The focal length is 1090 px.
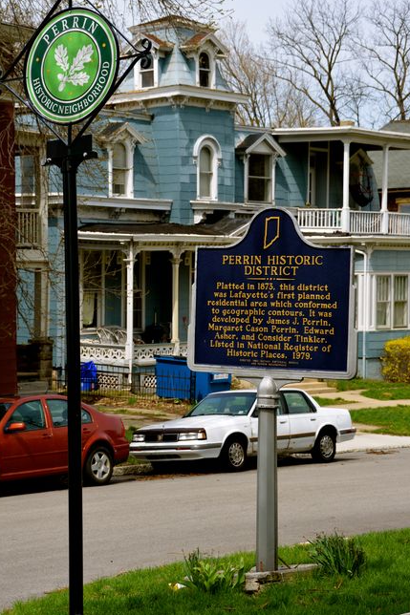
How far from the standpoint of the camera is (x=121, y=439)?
58.3 feet

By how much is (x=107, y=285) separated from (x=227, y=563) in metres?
26.0

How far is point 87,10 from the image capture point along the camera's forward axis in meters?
6.68

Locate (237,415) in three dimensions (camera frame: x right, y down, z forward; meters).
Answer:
(0.57, 1.90, 19.20)

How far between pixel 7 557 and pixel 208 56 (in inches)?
1023

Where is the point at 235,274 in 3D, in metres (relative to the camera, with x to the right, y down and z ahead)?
(0.24, -0.26, 8.74)

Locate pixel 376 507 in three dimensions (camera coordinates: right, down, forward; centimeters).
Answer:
(227, 265, 1451)

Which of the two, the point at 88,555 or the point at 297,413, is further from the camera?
the point at 297,413

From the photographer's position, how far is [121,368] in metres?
31.4

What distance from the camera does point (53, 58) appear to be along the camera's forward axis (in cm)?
688

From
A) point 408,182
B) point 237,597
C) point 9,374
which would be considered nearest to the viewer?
point 237,597

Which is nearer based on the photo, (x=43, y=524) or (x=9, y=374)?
(x=43, y=524)

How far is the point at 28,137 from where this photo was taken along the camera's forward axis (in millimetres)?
21587

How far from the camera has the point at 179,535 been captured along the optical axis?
40.5 feet

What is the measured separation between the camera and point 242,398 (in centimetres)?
1976

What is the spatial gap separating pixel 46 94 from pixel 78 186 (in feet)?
74.9

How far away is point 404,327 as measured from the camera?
1472 inches

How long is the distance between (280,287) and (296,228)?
50 centimetres

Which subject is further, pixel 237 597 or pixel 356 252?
pixel 356 252

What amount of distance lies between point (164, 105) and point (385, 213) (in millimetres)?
8302

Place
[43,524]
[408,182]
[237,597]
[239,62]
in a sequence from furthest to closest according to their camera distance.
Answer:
[239,62], [408,182], [43,524], [237,597]

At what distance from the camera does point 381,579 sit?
28.2 ft

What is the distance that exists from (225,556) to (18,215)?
51.6 feet
